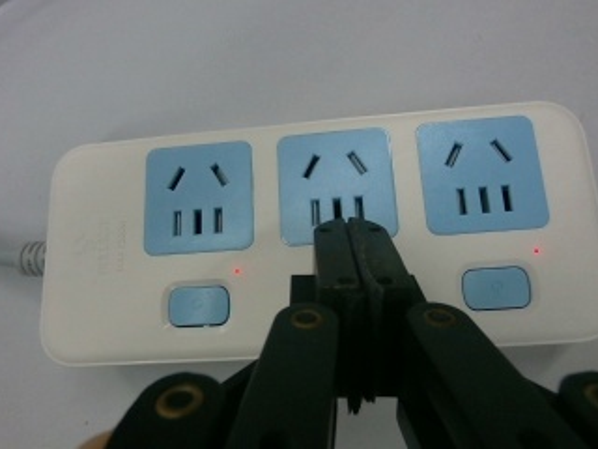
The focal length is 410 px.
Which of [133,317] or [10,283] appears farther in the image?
[10,283]

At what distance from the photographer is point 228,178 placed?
0.406 feet

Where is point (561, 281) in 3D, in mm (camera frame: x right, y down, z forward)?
(72, 16, 108)

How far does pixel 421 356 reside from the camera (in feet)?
0.21

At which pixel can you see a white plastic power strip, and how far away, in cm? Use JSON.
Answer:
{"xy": [268, 247], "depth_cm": 11.8}

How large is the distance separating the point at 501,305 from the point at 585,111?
0.09 m

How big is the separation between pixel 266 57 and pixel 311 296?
4.57 inches

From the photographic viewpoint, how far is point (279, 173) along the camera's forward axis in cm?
12.2

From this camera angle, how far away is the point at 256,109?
161 millimetres

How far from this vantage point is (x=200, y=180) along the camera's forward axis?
0.409 ft

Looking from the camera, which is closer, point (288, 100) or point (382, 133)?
point (382, 133)

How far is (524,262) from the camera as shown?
109 mm

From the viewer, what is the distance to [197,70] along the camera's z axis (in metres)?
0.17

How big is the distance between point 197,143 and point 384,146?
5.8 centimetres

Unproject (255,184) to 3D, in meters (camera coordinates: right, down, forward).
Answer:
(-0.013, -0.012, 0.122)

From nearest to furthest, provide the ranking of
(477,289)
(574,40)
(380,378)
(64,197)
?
(380,378) → (477,289) → (64,197) → (574,40)

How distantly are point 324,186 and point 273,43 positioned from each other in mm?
81

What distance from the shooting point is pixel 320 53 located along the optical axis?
0.16m
